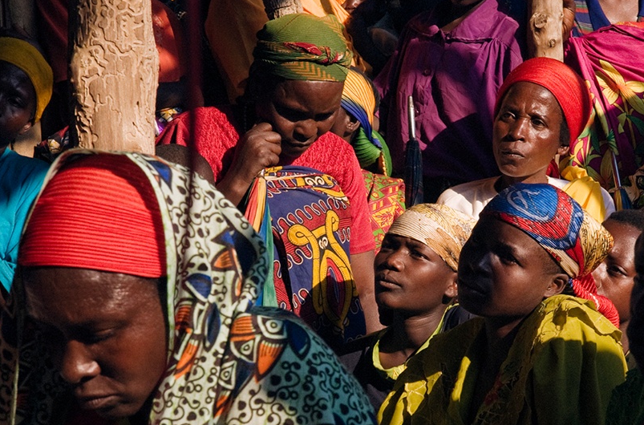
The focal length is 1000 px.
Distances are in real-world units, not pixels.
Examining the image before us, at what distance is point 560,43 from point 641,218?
1.65 meters

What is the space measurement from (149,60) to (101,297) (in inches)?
62.0

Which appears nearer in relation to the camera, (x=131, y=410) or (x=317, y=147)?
(x=131, y=410)

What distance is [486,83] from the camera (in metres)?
5.65

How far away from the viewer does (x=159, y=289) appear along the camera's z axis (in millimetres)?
2190

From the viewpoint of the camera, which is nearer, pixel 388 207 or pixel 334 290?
pixel 334 290

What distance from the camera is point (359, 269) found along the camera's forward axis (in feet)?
15.3

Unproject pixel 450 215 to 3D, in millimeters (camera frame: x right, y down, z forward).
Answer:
(546, 12, 4251)

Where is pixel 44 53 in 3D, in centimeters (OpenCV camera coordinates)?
(-158, -91, 577)

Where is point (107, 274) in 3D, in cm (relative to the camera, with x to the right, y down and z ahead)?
(-46, 13, 213)

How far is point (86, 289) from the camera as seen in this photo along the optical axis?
6.96ft

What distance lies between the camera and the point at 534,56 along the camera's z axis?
18.5 feet

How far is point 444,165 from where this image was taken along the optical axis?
5682 mm

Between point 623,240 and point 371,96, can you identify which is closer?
point 623,240

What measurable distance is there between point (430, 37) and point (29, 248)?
4.01 metres

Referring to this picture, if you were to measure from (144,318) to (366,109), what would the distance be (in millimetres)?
3531

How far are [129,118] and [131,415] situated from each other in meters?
1.42

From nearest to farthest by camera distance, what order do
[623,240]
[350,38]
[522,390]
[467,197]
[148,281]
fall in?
[148,281] < [522,390] < [623,240] < [467,197] < [350,38]

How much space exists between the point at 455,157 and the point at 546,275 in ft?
7.51

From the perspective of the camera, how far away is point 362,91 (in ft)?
18.3

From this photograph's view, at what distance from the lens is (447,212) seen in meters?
4.26

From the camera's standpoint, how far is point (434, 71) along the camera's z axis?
576 centimetres

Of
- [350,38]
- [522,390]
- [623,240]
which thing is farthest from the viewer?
[350,38]
